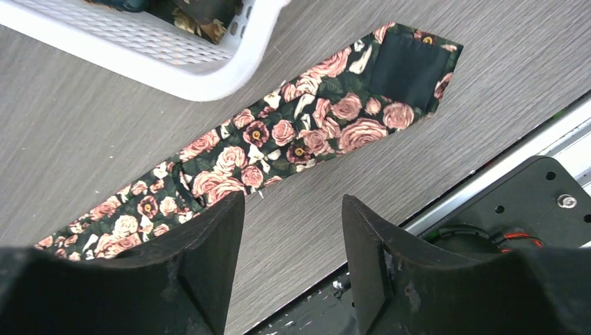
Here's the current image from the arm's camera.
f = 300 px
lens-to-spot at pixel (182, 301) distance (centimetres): 7.3
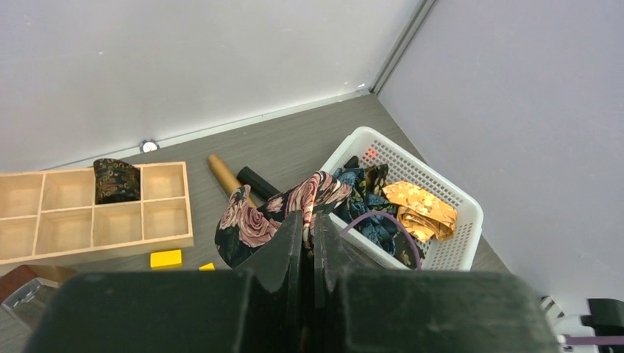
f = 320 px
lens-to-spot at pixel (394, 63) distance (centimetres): 91.3
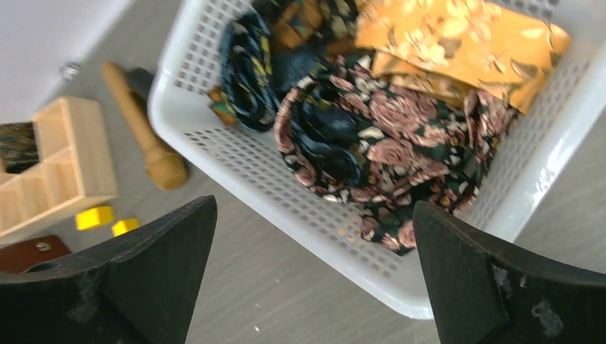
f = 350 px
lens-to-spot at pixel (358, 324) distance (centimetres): 37.6
